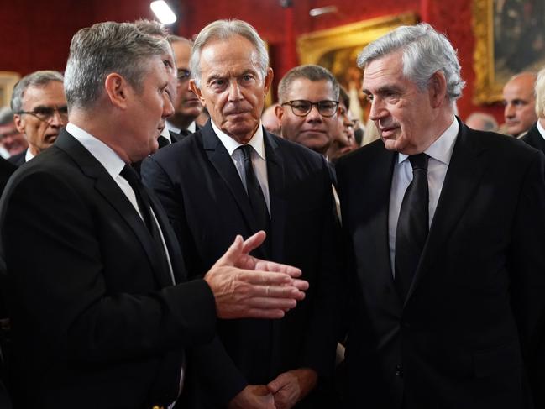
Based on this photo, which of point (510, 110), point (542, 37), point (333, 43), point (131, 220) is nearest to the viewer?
point (131, 220)

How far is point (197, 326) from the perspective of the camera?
1.85m

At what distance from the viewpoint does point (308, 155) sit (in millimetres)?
2682

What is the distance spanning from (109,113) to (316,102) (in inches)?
64.7

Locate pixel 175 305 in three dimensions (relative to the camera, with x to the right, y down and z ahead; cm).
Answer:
(-26, 27, 184)

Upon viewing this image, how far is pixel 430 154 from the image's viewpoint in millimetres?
2434

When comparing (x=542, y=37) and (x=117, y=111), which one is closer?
(x=117, y=111)

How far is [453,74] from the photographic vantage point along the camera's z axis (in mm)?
2500

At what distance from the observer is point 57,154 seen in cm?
190

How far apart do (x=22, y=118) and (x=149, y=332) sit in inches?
111

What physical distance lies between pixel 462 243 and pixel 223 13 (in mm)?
8535

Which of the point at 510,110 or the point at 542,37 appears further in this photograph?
the point at 542,37

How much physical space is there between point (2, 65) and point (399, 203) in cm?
1039

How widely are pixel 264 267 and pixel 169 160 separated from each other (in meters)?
0.69

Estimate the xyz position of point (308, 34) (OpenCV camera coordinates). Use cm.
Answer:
(48, -223, 898)

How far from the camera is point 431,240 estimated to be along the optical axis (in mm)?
2283

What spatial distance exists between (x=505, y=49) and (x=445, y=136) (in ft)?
16.9

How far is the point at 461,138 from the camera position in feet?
7.97

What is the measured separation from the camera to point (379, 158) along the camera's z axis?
101 inches

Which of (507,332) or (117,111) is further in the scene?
(507,332)

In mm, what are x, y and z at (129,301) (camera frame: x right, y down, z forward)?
(-375, 253, 1791)

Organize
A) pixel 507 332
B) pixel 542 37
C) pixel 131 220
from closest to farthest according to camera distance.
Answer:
pixel 131 220 → pixel 507 332 → pixel 542 37

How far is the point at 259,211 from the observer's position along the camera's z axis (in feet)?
8.02
